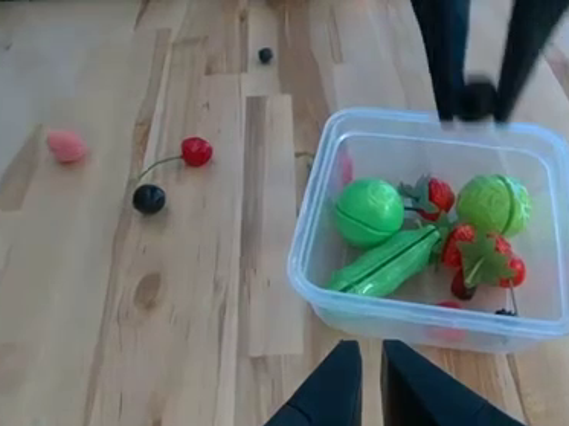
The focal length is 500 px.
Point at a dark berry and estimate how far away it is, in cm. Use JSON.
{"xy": [147, 196], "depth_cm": 39.6}
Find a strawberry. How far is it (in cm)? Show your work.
Location: (432, 193)
Edges: (412, 207), (444, 183)
Apparent span = sqrt((444 - 412)^2 + (207 - 183)^2) = 40 px
Physical span: about 3.4 cm
Distance = focal length * physical span / apparent span = 500 * 3.4 / 40 = 42.5 cm
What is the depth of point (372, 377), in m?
0.32
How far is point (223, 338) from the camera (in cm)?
33.6
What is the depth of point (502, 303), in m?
0.35
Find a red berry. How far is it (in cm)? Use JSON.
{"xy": [194, 147], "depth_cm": 42.8}
